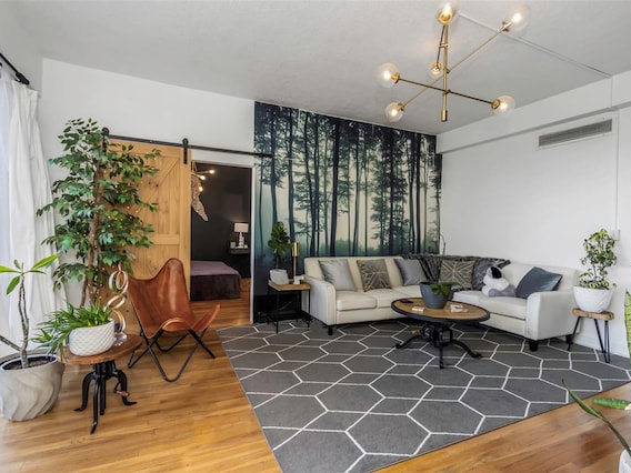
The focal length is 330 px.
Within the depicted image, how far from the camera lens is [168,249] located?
3.92 meters

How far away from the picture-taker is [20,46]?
2891 mm

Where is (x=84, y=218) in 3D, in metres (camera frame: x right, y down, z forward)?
(-2.17, -0.17, 3.18)

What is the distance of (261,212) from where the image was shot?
4465mm

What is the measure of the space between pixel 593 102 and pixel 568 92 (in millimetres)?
326

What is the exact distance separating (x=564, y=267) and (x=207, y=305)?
4992 mm

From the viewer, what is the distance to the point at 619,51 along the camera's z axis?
3.03 m

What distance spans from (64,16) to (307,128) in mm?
2772

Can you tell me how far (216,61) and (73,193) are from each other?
1833 millimetres

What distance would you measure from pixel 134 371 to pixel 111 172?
6.28ft

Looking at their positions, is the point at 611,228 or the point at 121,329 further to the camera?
the point at 611,228

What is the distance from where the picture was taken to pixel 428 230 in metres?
5.69

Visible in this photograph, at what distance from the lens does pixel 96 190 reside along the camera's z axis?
3.18 metres

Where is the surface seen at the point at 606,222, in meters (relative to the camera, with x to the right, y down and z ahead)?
(3.20, -0.15, 3.66)

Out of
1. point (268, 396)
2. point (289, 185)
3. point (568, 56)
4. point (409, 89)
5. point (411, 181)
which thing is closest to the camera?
point (268, 396)

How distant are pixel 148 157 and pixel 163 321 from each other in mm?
1709

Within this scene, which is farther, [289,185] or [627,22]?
[289,185]

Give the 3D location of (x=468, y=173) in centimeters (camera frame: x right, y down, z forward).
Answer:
(246, -101, 536)

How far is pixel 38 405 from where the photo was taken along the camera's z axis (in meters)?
2.12

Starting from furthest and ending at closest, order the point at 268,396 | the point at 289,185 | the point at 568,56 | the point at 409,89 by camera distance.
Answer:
the point at 289,185 > the point at 409,89 > the point at 568,56 > the point at 268,396

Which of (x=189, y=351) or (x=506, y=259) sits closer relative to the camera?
(x=189, y=351)

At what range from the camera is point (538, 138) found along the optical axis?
14.3 feet

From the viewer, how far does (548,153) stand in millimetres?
4248
